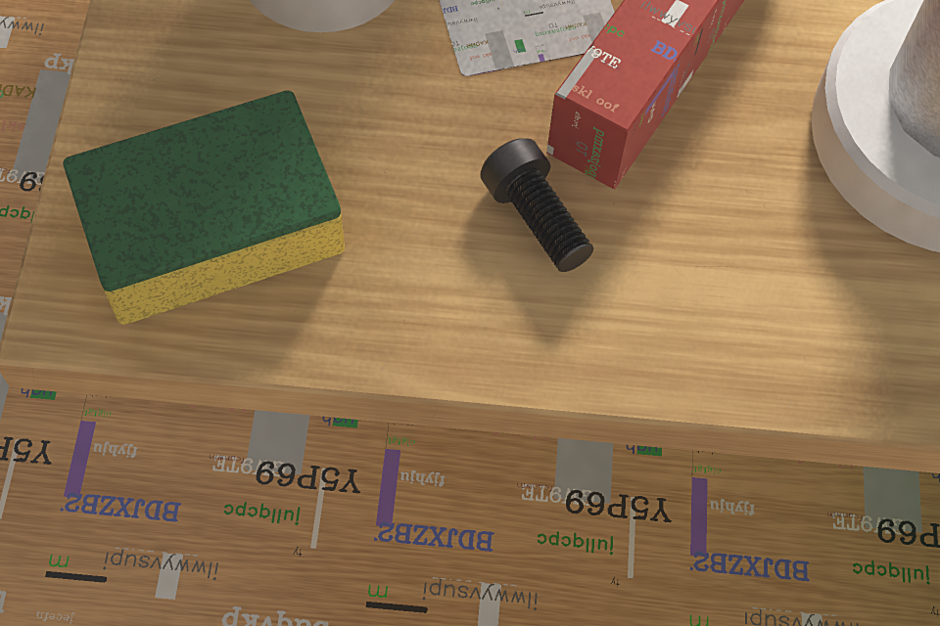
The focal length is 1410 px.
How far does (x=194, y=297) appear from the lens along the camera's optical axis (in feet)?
2.10

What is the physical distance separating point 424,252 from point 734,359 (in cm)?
15.1

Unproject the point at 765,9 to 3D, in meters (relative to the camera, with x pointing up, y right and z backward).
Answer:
(0.157, 0.152, -0.728)

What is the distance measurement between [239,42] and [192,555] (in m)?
0.72

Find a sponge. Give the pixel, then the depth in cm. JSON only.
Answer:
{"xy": [205, 205], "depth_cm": 62.1}

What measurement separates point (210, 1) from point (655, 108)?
23.7 centimetres

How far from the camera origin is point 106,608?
4.236 feet

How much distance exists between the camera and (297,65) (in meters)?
0.70

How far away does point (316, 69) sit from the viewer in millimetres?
703

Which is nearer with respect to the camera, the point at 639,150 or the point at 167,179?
the point at 167,179

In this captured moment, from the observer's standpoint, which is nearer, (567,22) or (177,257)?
(177,257)

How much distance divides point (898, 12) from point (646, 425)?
0.796 ft

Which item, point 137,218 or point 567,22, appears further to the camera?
point 567,22

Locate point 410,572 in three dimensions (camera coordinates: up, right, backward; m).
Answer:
(-0.242, -0.055, -1.313)

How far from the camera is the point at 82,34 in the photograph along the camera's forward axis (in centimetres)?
71.0

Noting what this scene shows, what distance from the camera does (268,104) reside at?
64.6 centimetres

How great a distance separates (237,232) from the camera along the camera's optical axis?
61.6cm

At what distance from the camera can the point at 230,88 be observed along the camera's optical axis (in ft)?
2.29
